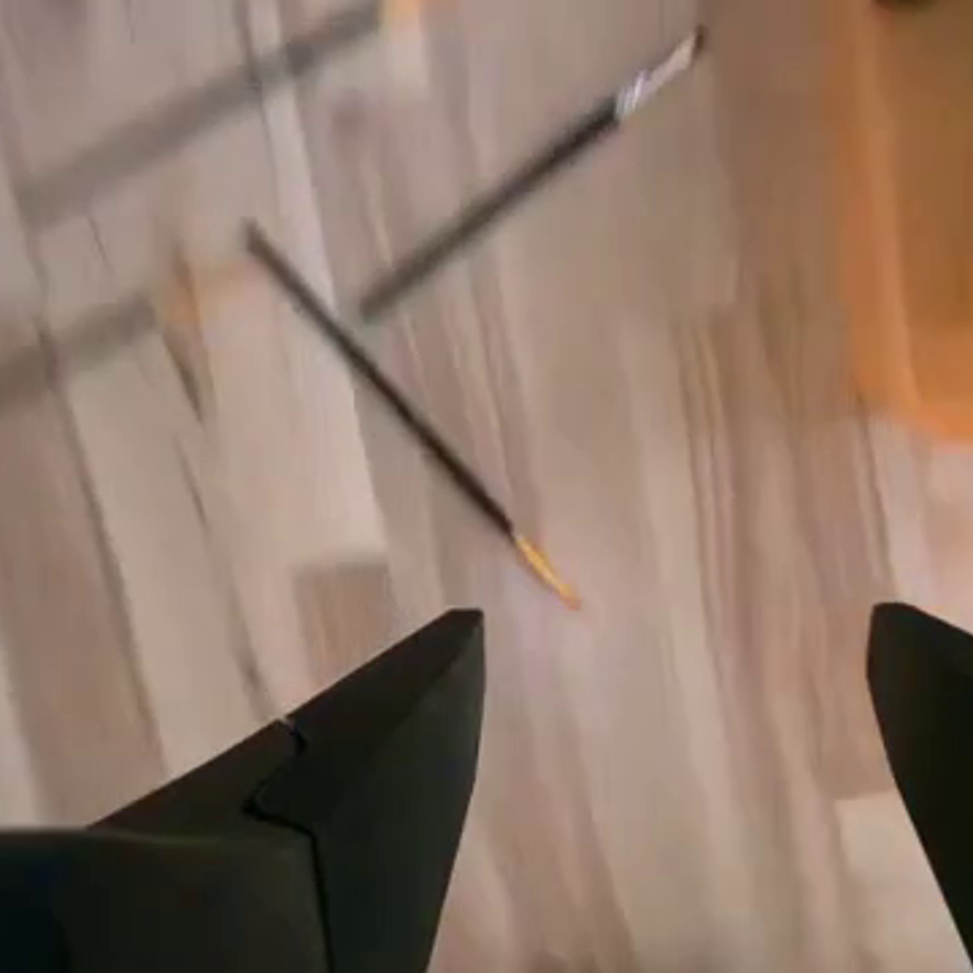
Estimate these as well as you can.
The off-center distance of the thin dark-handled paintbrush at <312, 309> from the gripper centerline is 11 cm left.
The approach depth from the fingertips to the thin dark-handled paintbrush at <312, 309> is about 19 cm.
